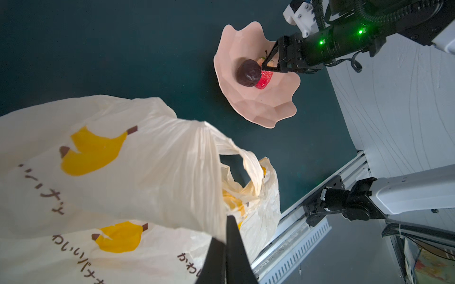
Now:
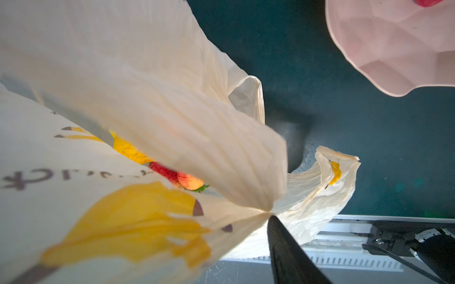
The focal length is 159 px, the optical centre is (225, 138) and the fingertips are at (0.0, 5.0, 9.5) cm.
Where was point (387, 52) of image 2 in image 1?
[257, 112]
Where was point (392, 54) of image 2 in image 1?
[259, 112]
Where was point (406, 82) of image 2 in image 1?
[271, 121]
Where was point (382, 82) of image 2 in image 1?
[264, 124]
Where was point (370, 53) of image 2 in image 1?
[252, 114]
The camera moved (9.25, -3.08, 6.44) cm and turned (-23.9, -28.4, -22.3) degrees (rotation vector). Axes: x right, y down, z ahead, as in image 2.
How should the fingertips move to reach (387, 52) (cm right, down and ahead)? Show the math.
Match in image 1: (257, 112)
Lens distortion: small, but non-square pixels can throw off triangulation
Estimated depth ≈ 19.2 cm
Right of the camera ≈ 19.6 cm
Down from the camera ≈ -9.8 cm
From the fingertips = (right, down, depth) - fingertips = (19.6, -9.8, 19.2) - (0.0, 5.0, 9.5) = (19.6, -14.8, 9.7) cm
Between the fingers? no
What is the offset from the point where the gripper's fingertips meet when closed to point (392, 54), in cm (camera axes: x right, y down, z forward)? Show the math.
Match in image 1: (259, 112)
Lens distortion: small, but non-square pixels can throw off triangulation
Estimated depth ≈ 19.1 cm
Right of the camera ≈ 20.1 cm
Down from the camera ≈ -9.5 cm
From the fingertips = (right, down, depth) - fingertips = (20.1, -9.5, 19.1) - (0.0, 5.0, 9.5) = (20.1, -14.5, 9.6) cm
Between the fingers? no
